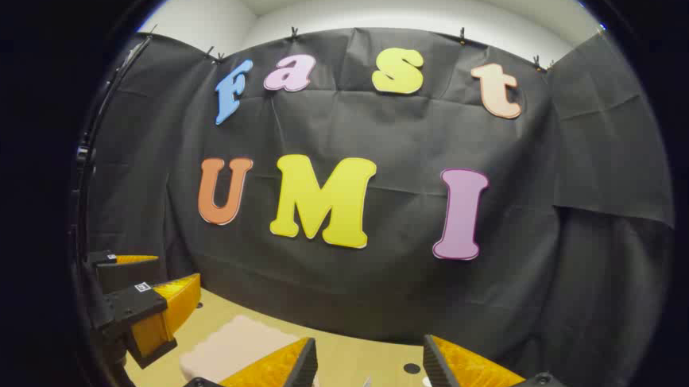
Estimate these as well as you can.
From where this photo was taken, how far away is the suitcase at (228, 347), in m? 0.583
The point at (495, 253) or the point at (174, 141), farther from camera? point at (174, 141)
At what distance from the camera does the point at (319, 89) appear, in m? 0.909
